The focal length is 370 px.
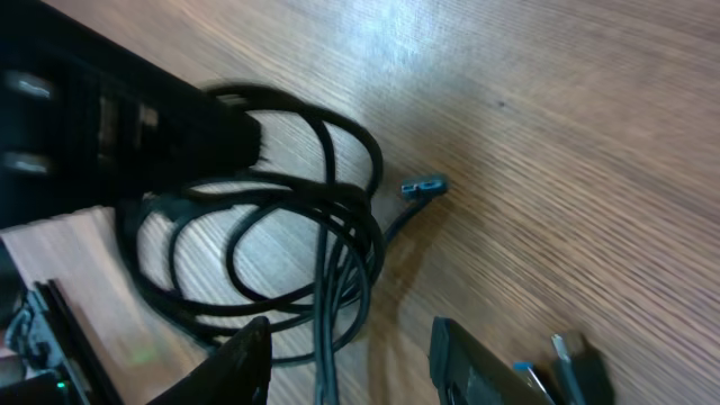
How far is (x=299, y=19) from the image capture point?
0.253 metres

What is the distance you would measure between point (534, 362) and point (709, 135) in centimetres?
12.3

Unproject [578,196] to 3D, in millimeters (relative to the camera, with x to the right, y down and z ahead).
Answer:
(104, -3, 169)

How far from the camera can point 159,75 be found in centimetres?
11.0

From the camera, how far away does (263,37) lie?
10.62 inches

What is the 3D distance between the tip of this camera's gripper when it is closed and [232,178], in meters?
0.069

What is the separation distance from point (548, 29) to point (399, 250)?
0.447 feet

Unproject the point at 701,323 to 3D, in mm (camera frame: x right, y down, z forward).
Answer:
(140, 49, 147)

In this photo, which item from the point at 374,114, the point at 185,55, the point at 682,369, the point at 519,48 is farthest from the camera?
the point at 185,55

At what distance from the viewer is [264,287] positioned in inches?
10.49

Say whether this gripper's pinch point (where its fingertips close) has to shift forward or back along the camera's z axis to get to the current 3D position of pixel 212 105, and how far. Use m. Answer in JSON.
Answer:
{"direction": "forward", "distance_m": 0.023}

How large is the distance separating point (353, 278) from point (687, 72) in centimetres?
17.5

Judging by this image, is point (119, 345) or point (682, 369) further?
point (119, 345)

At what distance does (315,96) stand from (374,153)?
0.063 meters

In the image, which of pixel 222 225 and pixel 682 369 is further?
pixel 222 225

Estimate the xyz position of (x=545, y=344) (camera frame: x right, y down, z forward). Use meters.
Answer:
(0.091, 0.069, 0.175)

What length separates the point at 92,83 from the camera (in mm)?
102

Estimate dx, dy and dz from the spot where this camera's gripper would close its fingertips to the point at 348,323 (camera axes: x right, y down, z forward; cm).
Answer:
(-0.5, 4.1, 13.3)

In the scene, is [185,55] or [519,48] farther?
[185,55]

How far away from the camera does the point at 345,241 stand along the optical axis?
0.576 ft

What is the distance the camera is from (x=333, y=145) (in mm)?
223

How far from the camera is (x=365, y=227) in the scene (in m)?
0.175

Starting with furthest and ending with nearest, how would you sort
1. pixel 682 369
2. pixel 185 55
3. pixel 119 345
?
pixel 119 345
pixel 185 55
pixel 682 369

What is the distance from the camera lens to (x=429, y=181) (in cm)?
20.3

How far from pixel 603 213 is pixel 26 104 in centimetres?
21.4

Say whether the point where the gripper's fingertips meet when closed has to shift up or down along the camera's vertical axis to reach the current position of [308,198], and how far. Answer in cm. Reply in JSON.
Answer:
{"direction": "up", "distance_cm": 3.6}
